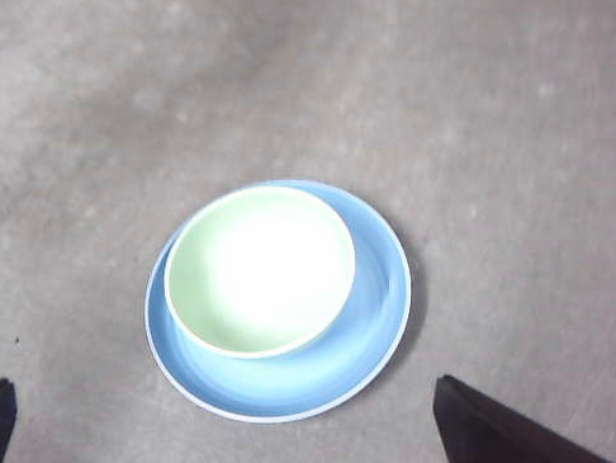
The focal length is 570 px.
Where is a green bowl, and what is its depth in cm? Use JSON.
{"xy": [260, 267], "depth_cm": 45.3}
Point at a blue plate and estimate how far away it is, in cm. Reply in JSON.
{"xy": [294, 386], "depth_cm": 40.5}
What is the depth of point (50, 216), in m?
0.556
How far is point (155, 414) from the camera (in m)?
0.425
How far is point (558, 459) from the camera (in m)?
0.086
